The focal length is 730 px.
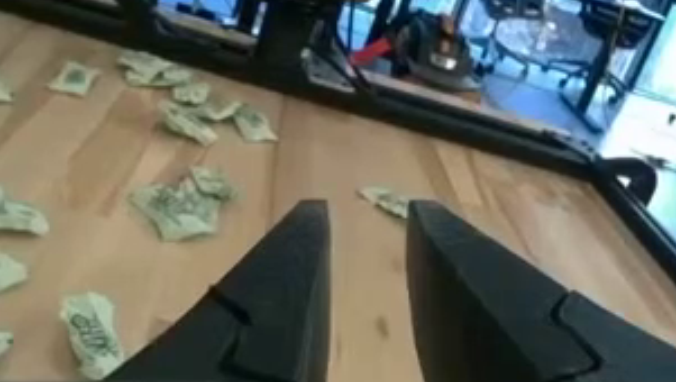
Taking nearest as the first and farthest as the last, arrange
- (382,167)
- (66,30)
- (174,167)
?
(174,167) → (382,167) → (66,30)

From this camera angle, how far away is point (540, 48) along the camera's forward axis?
4398mm

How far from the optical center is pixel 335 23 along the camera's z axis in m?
0.759

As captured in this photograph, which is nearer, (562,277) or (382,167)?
(562,277)

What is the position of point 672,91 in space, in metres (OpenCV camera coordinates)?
(2.055, -0.622, 4.519)

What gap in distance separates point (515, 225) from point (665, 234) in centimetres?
15.5

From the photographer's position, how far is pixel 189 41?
72.9 cm

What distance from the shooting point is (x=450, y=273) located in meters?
0.083

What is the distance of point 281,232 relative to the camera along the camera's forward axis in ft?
0.311

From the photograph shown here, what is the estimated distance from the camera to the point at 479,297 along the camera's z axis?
7.5cm

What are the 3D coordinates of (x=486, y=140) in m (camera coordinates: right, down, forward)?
(0.160, -0.056, 0.800)

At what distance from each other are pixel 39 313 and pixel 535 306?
1.064 feet

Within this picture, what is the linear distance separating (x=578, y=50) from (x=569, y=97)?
28.9 centimetres

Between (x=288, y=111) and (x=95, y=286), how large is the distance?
1.201 feet

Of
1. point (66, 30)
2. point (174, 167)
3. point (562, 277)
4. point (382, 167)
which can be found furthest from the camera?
point (66, 30)

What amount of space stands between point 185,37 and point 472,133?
32.2 cm

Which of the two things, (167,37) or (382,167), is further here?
(167,37)

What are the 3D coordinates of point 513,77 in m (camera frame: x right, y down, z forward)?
(1.068, -0.701, 4.472)

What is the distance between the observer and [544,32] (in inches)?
171.67

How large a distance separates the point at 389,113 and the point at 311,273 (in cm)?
70.3

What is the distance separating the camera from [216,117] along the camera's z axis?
0.630 metres

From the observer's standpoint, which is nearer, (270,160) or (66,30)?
(270,160)

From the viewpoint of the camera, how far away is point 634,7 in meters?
4.334
